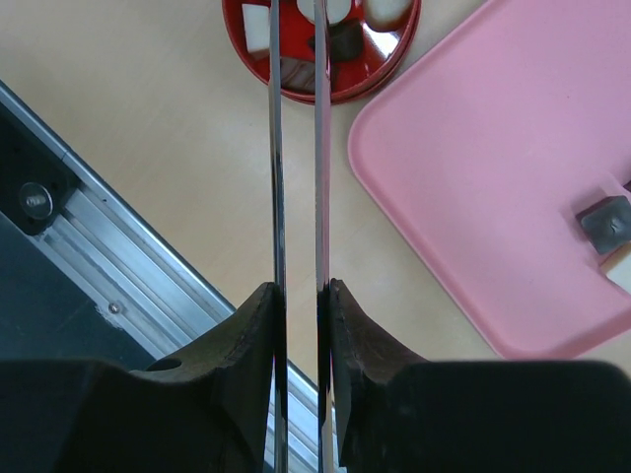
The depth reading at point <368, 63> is 23 cm.
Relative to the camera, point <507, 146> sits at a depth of 24 cm.
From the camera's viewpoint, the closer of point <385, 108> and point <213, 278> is point <385, 108>.
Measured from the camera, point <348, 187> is 27 cm away.
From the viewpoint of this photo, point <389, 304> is 28 cm away.
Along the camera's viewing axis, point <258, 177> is 28 cm out.
